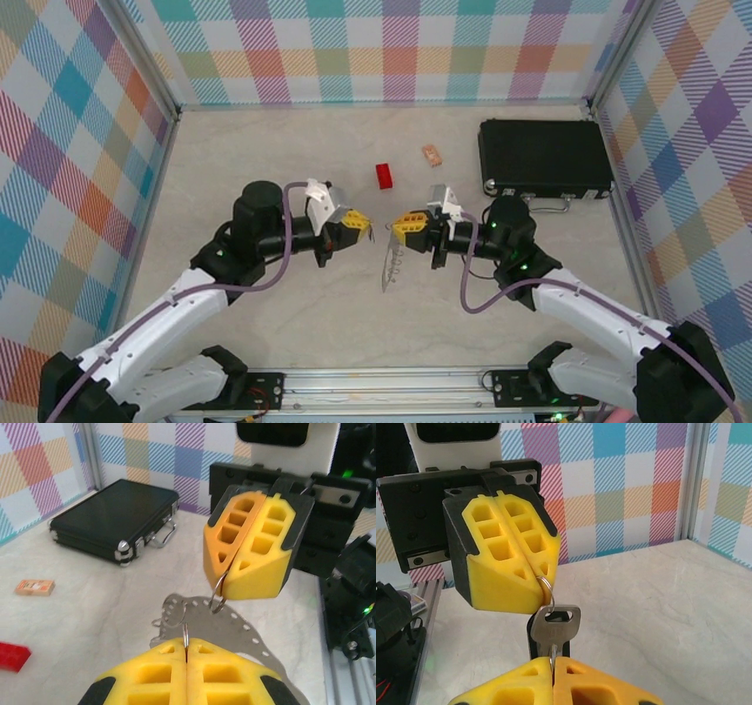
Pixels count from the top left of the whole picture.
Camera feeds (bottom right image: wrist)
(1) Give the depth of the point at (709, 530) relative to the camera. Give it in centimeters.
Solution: About 78.9 centimeters.
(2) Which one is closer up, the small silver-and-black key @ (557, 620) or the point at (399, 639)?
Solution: The small silver-and-black key @ (557, 620).
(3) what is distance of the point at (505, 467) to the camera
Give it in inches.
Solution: About 6.9 inches.
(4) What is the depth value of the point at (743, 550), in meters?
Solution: About 0.690 meters.
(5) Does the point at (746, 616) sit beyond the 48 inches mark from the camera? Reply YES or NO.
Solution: NO.
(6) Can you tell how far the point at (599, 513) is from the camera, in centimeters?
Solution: About 77.0 centimeters.
